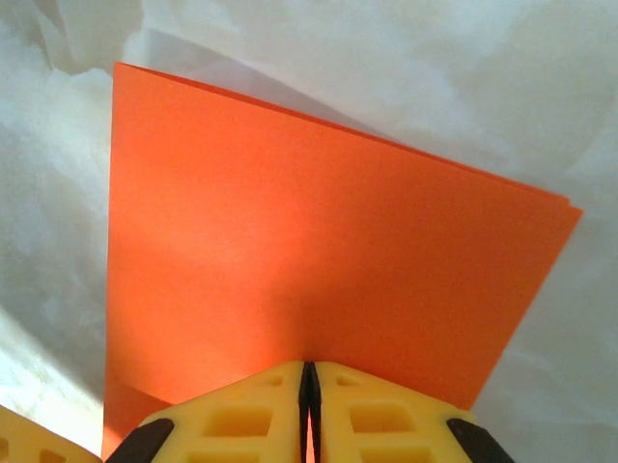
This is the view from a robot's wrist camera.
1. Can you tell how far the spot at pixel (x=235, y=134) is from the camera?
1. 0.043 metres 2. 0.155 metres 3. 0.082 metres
3
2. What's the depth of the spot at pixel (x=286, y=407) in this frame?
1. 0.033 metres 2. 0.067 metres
2
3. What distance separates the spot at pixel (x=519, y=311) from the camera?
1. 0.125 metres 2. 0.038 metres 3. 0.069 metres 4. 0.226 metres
3
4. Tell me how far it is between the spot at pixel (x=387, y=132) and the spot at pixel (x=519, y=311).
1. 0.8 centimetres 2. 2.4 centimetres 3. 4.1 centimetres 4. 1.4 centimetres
3
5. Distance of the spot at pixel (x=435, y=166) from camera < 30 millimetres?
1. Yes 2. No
2
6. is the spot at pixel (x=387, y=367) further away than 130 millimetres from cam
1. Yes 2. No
2
